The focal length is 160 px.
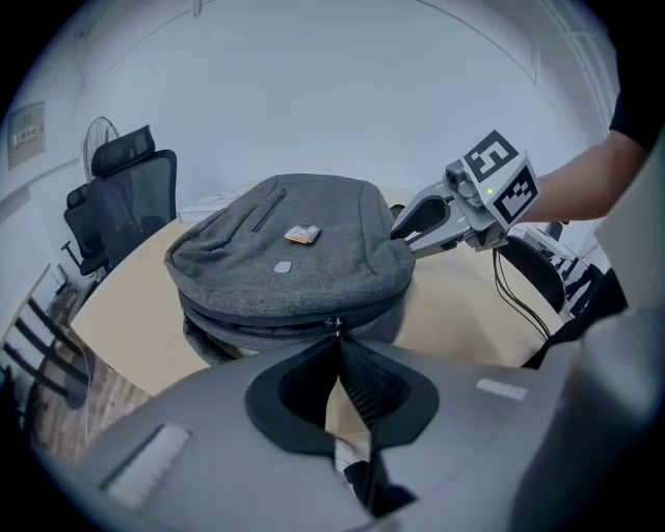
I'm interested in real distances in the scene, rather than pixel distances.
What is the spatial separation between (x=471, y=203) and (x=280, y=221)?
0.274m

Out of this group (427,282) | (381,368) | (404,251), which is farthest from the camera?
(427,282)

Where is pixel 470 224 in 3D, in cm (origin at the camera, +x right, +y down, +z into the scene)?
(15.5, -4.2, 14.3)

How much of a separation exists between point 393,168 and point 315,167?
1.523 feet

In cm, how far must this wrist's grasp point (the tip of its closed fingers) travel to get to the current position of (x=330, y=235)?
16.6

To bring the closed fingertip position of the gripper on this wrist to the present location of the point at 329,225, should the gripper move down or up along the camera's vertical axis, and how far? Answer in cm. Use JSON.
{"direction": "up", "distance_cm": 11.5}

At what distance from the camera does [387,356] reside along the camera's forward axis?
7.0 cm

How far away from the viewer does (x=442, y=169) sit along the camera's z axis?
810 millimetres

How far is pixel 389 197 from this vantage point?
653 mm

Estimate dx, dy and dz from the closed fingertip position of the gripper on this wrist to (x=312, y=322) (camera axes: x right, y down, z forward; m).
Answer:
(-0.025, -0.005, 0.010)

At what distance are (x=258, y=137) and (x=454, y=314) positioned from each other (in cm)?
109.7

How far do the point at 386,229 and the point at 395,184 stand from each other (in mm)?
832

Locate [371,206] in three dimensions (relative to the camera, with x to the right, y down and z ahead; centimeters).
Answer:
(7.9, -11.6, 31.1)

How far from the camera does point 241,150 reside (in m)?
0.721

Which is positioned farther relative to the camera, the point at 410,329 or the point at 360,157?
the point at 360,157

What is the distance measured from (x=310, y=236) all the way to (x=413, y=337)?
0.193 m

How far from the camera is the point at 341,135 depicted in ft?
2.343

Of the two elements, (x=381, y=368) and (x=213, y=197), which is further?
(x=213, y=197)

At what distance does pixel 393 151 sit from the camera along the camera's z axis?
2.506 feet

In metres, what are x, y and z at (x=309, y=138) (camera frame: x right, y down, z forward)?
(-0.133, -0.674, 0.721)

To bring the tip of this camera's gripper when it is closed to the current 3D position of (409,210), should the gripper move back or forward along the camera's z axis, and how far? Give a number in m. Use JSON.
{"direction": "forward", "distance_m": 0.105}

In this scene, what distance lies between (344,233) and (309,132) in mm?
807

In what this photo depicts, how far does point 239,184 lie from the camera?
844mm

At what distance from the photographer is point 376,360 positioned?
69mm

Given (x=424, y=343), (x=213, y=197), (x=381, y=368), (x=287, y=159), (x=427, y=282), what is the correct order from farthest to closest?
(x=287, y=159) → (x=213, y=197) → (x=427, y=282) → (x=424, y=343) → (x=381, y=368)

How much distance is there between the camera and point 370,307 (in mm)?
134
